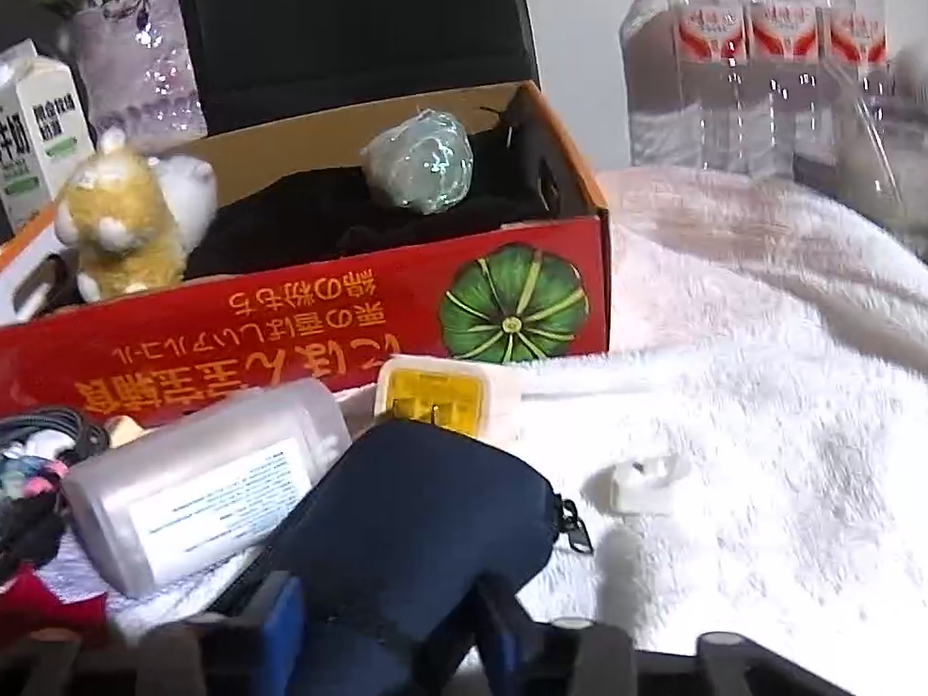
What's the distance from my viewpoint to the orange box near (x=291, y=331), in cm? 27.0 cm
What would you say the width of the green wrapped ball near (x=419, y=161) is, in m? 0.061 m
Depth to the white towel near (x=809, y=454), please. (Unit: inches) 8.1 in
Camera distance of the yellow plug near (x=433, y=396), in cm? 21.6 cm
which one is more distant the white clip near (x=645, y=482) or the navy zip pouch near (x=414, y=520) the white clip
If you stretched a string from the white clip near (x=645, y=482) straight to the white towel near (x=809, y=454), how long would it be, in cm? 6.4 cm
